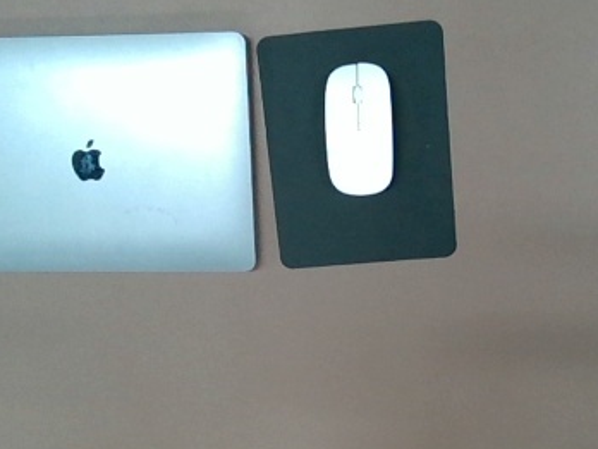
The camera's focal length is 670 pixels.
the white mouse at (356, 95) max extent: 0.115 metres
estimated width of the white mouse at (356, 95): 0.059 metres
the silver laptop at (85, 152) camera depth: 0.602 metres
